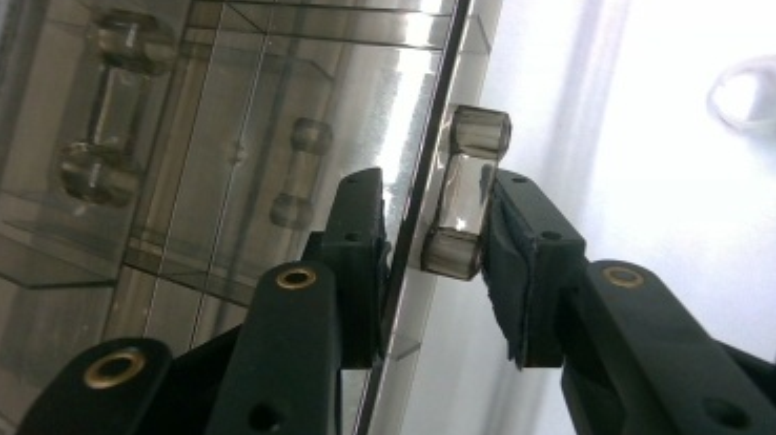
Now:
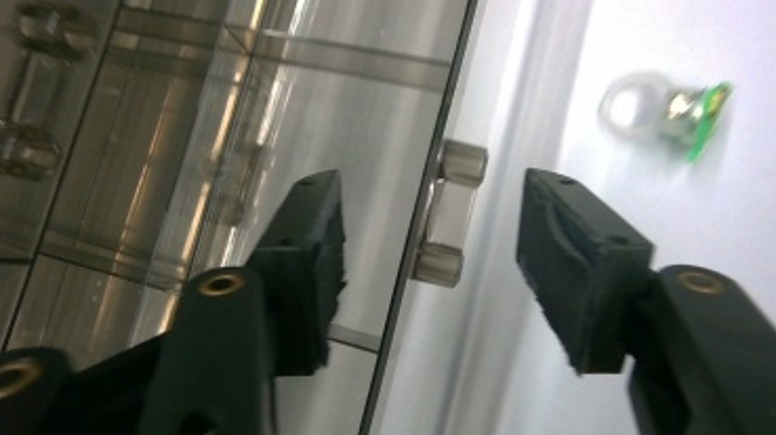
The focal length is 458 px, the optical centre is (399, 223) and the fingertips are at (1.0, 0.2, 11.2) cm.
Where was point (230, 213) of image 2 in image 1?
[295, 216]
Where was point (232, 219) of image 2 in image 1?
[298, 222]
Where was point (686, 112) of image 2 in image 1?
out of view
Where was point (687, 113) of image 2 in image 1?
out of view
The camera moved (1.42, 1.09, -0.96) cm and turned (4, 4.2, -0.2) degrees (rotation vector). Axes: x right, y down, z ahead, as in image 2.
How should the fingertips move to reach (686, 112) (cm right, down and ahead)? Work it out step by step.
Same point in image 1: out of view, so can't triangulate
Depth ≈ 13.2 cm
Right of the camera = (x - centre x) · depth / focal length = (686 - 399) · 13.2 / 458 = 8.3 cm
Down from the camera = (y - centre y) · depth / focal length = (112 - 223) · 13.2 / 458 = -3.2 cm
From the fingertips = (right, down, depth) - fingertips = (8.3, -3.2, 13.2) - (1.0, 0.2, 11.2) = (7.3, -3.4, 2.0) cm
If I closed now, would that point be between the fingertips? no
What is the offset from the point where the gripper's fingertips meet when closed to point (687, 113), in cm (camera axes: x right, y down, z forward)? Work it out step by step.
Same point in image 1: out of view, so can't triangulate
Depth ≈ 13.2 cm
Right of the camera = (x - centre x) · depth / focal length = (687 - 399) · 13.2 / 458 = 8.3 cm
Down from the camera = (y - centre y) · depth / focal length = (113 - 223) · 13.2 / 458 = -3.2 cm
From the fingertips = (right, down, depth) - fingertips = (8.3, -3.2, 13.2) - (1.0, 0.2, 11.2) = (7.3, -3.4, 2.0) cm
If I closed now, would that point be between the fingertips? no
